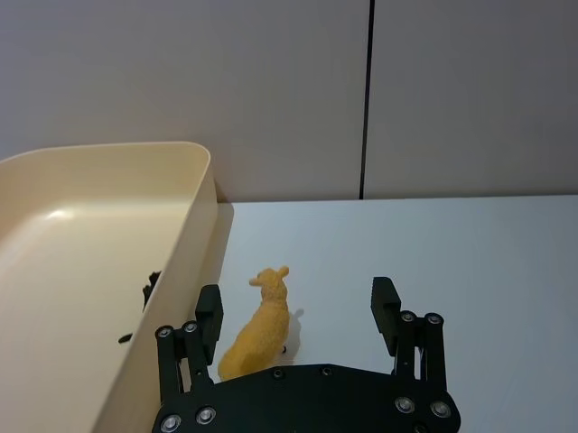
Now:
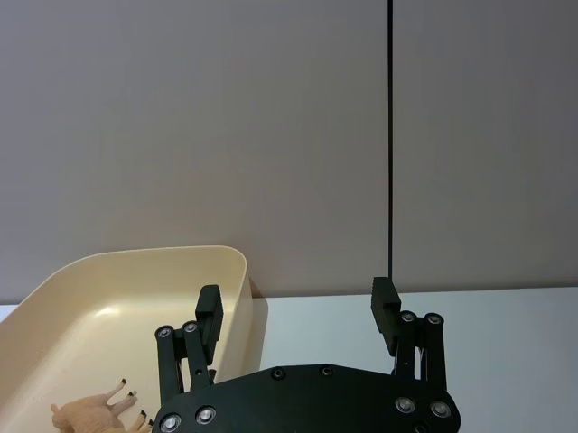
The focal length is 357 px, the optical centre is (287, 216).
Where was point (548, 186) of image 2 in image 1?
[532, 85]
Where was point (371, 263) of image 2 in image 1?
[342, 172]
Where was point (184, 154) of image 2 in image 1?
[139, 26]
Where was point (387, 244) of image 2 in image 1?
[362, 148]
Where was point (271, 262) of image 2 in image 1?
[238, 164]
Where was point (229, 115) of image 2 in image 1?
out of view
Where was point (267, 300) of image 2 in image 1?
[234, 206]
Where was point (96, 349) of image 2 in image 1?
[44, 250]
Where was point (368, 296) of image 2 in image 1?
[339, 205]
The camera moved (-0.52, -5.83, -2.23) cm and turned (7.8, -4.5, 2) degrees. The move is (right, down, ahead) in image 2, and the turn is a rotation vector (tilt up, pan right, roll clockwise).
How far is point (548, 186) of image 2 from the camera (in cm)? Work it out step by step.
Match in image 1: (532, 85)
Lens distortion: small
Without the rotation = (532, 85) rotated by (-7.8, 4.5, -2) degrees = (560, 123)
Shift in y = 123 - 186 = -63 px
Pixels from centre = 123 - 216 = -93 px
Depth = (focal length * move down - pixels from centre * move ahead) / shift = (357 * (-5.83) - (-93) * (-2.23)) / (-63) = (-2081.31 - 207.39) / (-63) = -2288.7 / (-63) = 36.3 cm
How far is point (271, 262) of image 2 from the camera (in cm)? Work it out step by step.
Match in image 1: (238, 164)
Lens distortion: small
Without the rotation = (238, 164) rotated by (-7.8, 4.5, -2) degrees = (266, 214)
Shift in y = 214 - 262 = -48 px
Pixels from centre = 214 - 216 = -2 px
Depth = (focal length * move down - pixels from centre * move ahead) / shift = (357 * (-5.83) - (-2) * (-2.23)) / (-48) = (-2081.31 - 4.46) / (-48) = -2085.77 / (-48) = 43.5 cm
